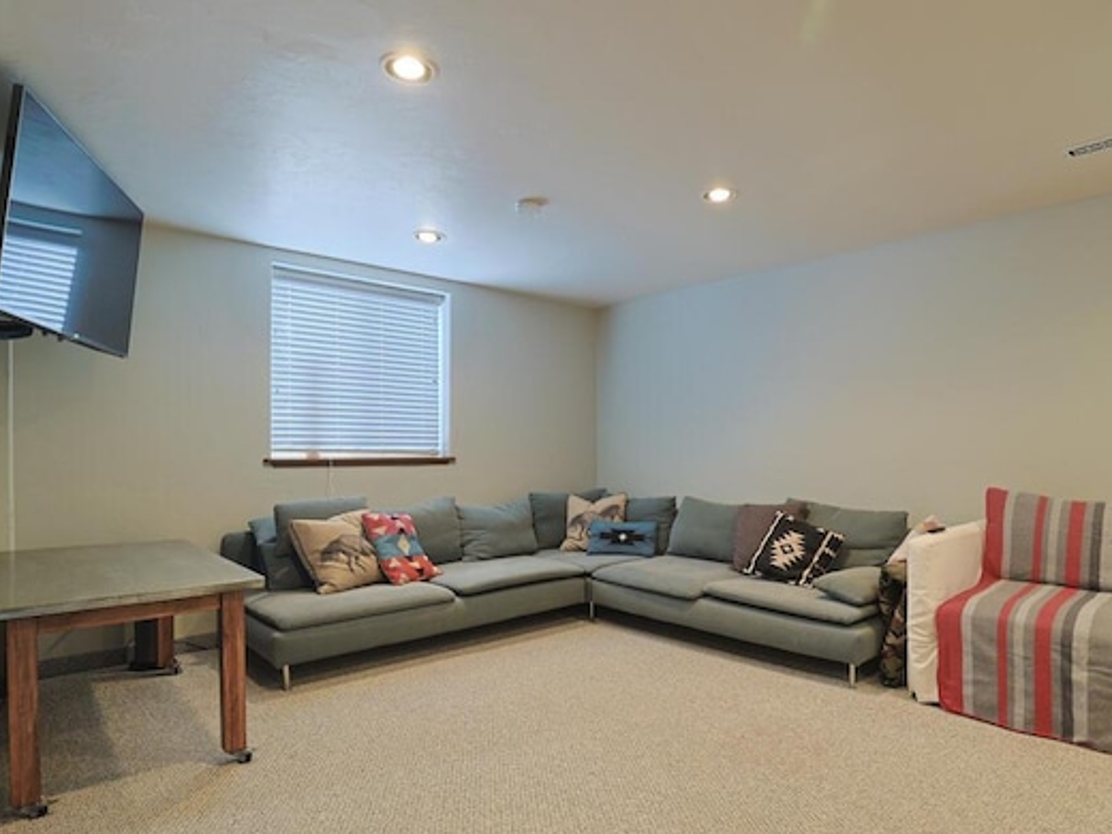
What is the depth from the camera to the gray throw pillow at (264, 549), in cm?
391.2
